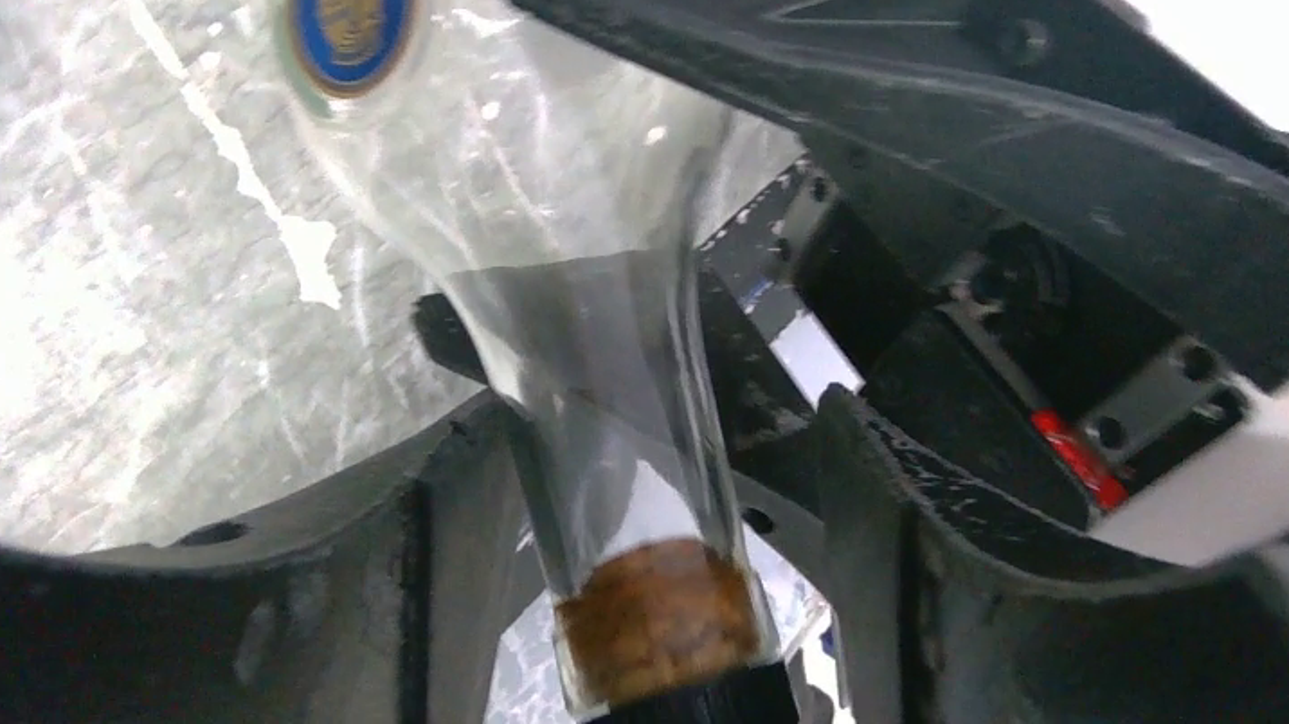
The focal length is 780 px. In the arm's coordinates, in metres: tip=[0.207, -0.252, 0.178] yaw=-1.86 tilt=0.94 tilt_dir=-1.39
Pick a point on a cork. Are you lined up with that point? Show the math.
Cork: at (656, 624)
Where the gripper would land if lowered vertically: (272, 179)
Offset right in the picture ≈ -0.039 m, ignoring height (the point only appears right of the landing spot because of the viewpoint)
Offset up in the picture ≈ -0.006 m
Picture right, in the arm's axes = (cos(yaw), sin(yaw)) = (cos(-1.86), sin(-1.86)) = (-0.285, -0.958)
Picture up, in the arm's axes = (-sin(yaw), cos(yaw)) = (0.958, -0.285)
Move = offset right × picture right + offset up × picture up = -0.039 × (-0.285, -0.958) + (-0.006) × (0.958, -0.285) = (0.005, 0.039) m
New position = tip + move = (0.207, -0.252) + (0.005, 0.039) = (0.212, -0.213) m
Length of the move = √(0.005² + 0.039²) = 0.039 m
Lined up (within 0.02 m)? 0.039 ≥ 0.02, so no
